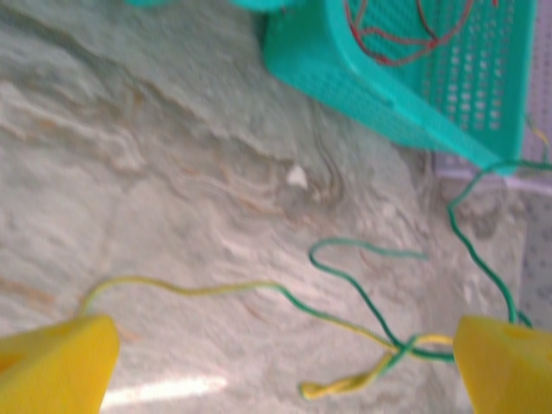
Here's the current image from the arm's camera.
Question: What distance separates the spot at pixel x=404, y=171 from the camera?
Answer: about 37.7 cm

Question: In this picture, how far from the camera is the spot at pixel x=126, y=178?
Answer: about 19.8 cm

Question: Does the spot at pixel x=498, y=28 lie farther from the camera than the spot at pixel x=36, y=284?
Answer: yes

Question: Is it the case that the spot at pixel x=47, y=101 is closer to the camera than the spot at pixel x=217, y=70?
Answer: yes

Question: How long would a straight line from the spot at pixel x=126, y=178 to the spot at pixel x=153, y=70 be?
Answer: about 6.8 cm

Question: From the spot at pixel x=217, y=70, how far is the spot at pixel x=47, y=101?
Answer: about 10.5 cm

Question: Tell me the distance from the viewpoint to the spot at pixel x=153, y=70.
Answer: about 20.5 cm

